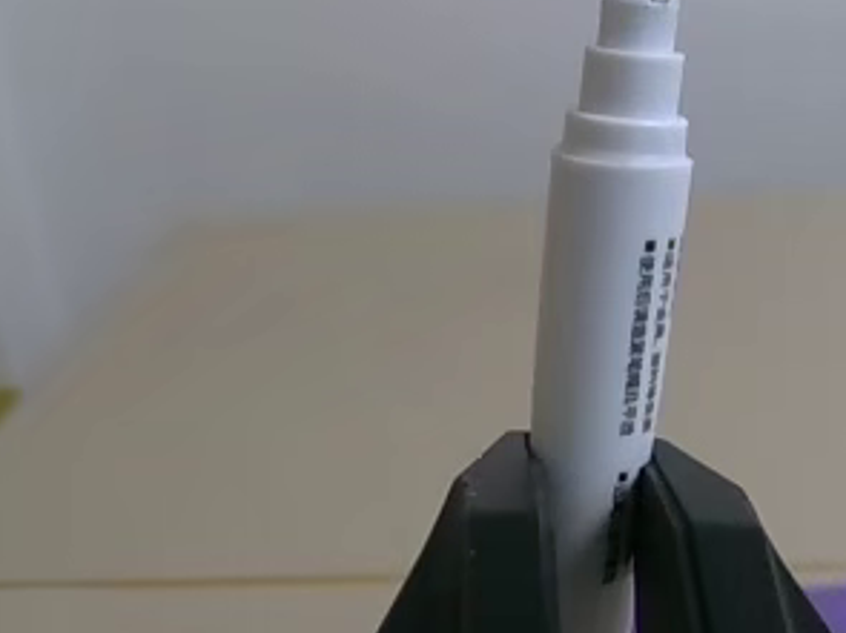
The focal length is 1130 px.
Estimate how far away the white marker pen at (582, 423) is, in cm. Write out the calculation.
Physical span ≈ 1.3 cm
Opposite edges: (532, 417), (651, 432)
Apparent span = √((651 - 532)² + (432 - 417)²) = 120 px
Depth = focal length · physical span / apparent span = 1130 · 1.3 / 120 = 12.2 cm
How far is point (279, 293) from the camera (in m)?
0.799
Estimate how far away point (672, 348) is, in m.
0.683
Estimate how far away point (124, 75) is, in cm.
100.6
